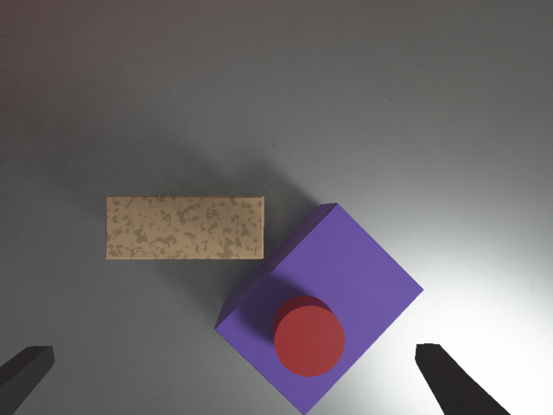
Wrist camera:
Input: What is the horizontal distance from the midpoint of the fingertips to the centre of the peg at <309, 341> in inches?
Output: 1.1
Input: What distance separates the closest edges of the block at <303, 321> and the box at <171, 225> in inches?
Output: 0.3
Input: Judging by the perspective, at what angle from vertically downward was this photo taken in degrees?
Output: 3
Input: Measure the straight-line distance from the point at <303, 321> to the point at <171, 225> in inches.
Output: 2.5
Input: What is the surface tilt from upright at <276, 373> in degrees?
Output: 90
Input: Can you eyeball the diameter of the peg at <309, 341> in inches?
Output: 1.1
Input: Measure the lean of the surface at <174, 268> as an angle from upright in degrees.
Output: 90
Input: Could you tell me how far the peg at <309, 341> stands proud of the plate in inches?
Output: 0.6
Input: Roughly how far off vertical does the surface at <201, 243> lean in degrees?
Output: 90
